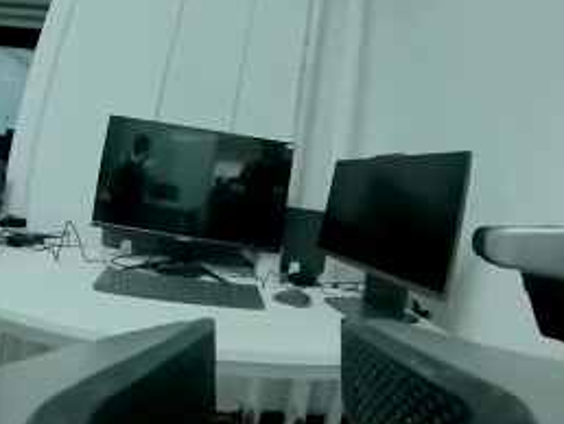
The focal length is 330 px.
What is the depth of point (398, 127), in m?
1.324
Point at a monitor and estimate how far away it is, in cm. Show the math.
Location: (167, 182)
Endpoints: (98, 171), (284, 200)
Size in pixels = √((284 - 98)² + (200 - 171)²) = 188 px
Actual size ≈ 61.4 cm
Depth = focal length · actual size / size in pixels = 330 · 61.4 / 188 = 107.8 cm
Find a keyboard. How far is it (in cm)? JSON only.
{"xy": [147, 287], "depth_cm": 76.3}
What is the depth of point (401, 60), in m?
1.383
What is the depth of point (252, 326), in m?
0.672
